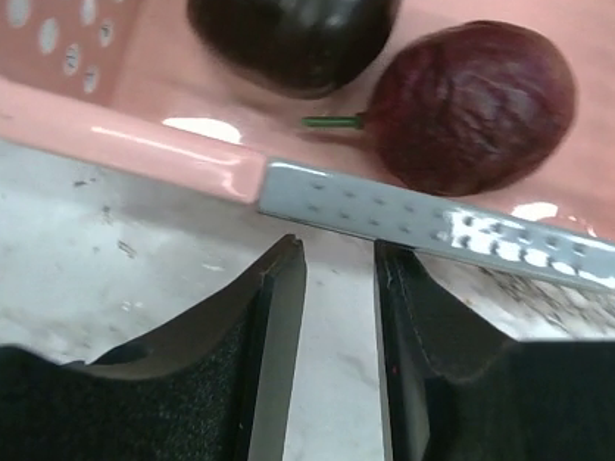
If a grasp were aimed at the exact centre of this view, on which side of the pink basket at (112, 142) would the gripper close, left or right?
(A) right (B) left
A
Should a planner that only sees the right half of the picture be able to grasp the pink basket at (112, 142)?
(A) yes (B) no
B
